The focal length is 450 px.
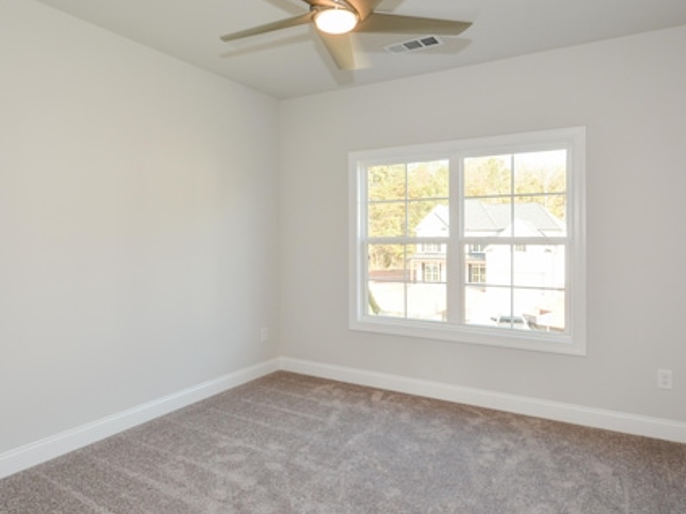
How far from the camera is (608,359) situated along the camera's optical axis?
3232 mm

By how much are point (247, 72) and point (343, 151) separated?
110 cm

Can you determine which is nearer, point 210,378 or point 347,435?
point 347,435

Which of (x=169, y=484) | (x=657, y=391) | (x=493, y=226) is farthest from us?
(x=493, y=226)

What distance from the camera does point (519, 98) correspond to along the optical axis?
3.51 m

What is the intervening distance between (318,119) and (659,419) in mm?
3683

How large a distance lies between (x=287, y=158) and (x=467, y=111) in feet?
6.05

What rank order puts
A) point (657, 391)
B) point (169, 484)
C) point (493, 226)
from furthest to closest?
point (493, 226) → point (657, 391) → point (169, 484)

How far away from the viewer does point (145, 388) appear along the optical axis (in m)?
3.39

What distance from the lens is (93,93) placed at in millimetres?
3036

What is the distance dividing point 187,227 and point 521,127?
2.77 meters

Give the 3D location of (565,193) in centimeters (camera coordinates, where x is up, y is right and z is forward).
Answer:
(47, 167, 342)

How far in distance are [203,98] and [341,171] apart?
1.37 meters

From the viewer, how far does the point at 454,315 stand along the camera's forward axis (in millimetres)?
3838

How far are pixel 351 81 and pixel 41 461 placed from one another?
12.0 ft

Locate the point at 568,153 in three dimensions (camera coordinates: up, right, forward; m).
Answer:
(0.77, 1.67, 3.38)

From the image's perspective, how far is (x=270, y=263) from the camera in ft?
15.1

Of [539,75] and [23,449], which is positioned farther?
[539,75]

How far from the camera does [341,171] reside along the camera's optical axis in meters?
4.34

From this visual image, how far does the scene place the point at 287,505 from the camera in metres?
2.30

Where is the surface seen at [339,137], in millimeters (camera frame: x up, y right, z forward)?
(1145, -32, 4341)

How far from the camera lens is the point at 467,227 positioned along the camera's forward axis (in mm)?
3818
